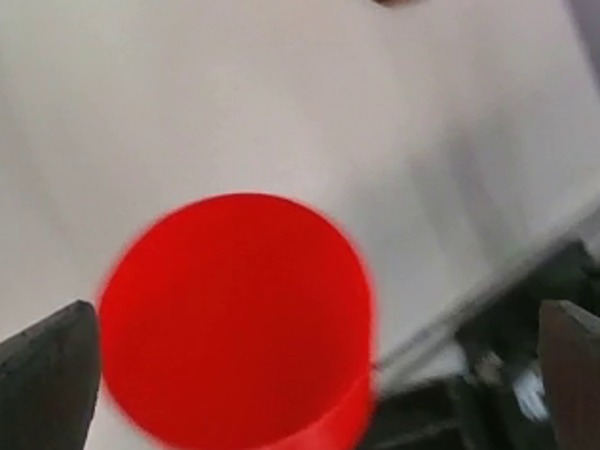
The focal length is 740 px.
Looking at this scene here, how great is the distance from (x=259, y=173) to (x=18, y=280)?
17.1cm

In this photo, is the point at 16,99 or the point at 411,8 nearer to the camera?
the point at 16,99

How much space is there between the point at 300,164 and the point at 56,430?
15.86 inches

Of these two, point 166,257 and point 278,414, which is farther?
point 166,257

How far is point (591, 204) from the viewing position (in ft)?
2.403

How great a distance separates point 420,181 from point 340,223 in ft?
0.310

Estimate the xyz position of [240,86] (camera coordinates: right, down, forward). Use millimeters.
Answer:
(-40, -93, 500)

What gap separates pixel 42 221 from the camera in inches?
15.95

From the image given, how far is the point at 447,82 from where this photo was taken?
24.78 inches

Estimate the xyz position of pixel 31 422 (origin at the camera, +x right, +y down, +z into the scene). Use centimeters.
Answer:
(-4.1, 3.0, 11.4)

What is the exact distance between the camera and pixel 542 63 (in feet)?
2.371

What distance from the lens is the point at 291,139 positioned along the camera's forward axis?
51.7 centimetres

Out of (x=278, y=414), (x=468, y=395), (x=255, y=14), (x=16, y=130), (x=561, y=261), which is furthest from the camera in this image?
(x=561, y=261)

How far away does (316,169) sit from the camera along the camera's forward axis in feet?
1.725

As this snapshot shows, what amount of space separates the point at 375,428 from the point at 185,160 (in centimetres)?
21.1

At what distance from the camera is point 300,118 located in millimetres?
526

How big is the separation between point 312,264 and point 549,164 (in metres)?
0.536

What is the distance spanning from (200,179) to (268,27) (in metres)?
0.130

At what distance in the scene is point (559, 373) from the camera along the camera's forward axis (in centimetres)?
13.4

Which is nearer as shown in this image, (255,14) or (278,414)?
(278,414)

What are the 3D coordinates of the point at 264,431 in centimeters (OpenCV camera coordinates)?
(-0.9, 5.5, 19.7)

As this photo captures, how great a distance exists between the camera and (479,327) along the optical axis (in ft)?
1.925

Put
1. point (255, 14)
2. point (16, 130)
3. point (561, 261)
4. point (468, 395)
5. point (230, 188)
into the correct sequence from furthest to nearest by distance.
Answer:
point (561, 261)
point (255, 14)
point (230, 188)
point (16, 130)
point (468, 395)
